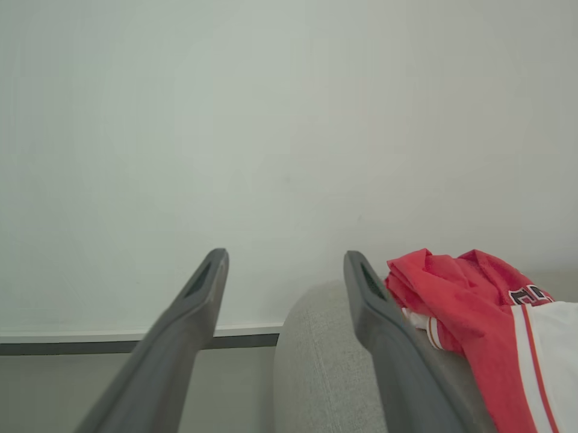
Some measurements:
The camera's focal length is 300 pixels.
What depth does the camera see the garment at x=465, y=294 at?
A: 0.470 metres
B: 0.280 metres
C: 0.167 metres
D: 0.789 metres
B

Estimate the camera's range to pixel x=476, y=376.
A: 0.217 metres
B: 0.468 metres
C: 0.687 metres
D: 0.319 metres
A

distance from camera to pixel x=288, y=341?
A: 0.395 metres
B: 0.856 metres
A

